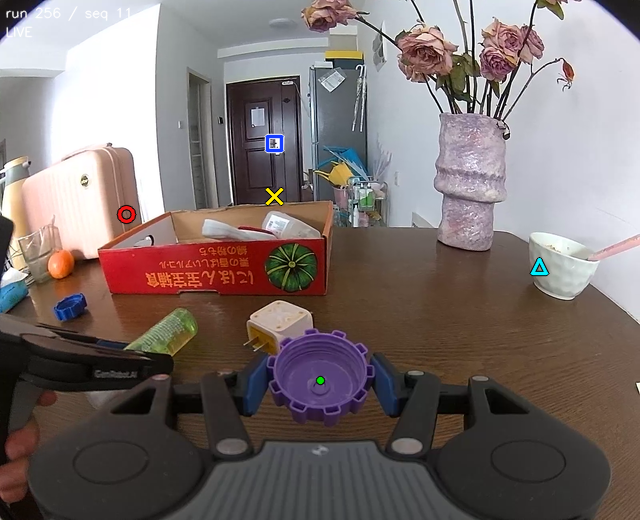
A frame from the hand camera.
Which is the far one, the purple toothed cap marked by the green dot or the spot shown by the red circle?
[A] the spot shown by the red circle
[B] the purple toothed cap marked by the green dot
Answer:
A
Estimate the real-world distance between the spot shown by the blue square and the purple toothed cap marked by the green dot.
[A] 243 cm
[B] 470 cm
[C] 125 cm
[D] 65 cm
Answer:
B
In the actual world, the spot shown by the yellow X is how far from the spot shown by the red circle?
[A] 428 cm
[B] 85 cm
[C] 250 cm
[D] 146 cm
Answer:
A
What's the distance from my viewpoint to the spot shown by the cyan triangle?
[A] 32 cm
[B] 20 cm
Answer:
A
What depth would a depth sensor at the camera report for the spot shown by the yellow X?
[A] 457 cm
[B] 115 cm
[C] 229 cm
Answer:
A
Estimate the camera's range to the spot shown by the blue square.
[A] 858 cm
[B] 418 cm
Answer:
B
